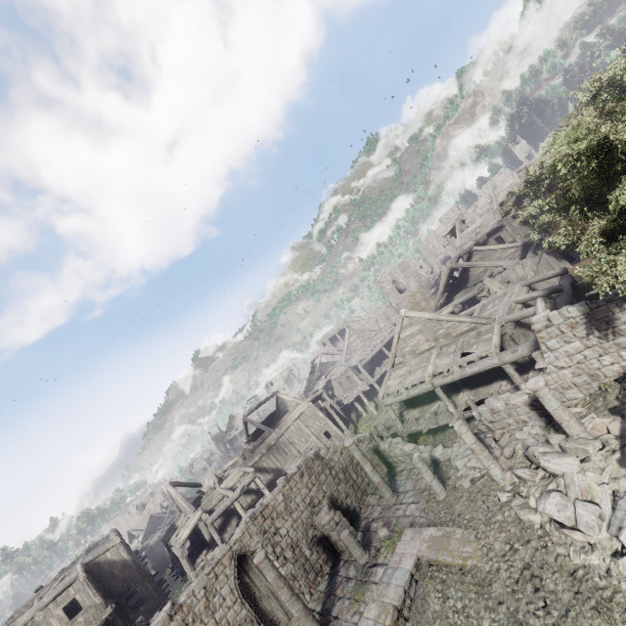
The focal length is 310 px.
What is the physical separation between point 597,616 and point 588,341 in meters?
7.80

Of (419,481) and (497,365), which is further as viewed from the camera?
(419,481)

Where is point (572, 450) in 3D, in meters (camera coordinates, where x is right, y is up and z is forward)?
(8.14, -4.31, 9.81)

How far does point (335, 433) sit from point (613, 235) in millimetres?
28674

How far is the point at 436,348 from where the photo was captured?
1980 cm

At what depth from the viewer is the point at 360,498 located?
19.1 meters

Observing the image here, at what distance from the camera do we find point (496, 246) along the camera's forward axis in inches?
1096

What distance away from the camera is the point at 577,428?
32.5 ft

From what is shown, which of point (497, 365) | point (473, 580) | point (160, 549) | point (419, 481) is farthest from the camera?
point (160, 549)

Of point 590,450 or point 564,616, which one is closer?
point 564,616

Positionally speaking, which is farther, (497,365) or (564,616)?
(497,365)

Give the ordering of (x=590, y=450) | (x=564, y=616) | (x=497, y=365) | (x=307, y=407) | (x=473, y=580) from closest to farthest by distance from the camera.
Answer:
1. (x=564, y=616)
2. (x=590, y=450)
3. (x=473, y=580)
4. (x=497, y=365)
5. (x=307, y=407)

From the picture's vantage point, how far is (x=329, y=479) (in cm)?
1855

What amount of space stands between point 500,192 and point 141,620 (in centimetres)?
4089

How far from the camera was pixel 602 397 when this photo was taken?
432 inches

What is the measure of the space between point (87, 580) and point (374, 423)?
79.7 feet

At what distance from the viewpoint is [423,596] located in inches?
447

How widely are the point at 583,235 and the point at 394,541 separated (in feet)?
46.7

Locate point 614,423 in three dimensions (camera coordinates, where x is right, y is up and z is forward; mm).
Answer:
(9151, -3337, 9492)

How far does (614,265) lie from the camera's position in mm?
8547

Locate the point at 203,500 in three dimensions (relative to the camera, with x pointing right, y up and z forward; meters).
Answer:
(-9.33, -16.02, 26.77)

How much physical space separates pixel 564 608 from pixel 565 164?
40.3ft

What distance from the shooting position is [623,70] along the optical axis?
16.4m
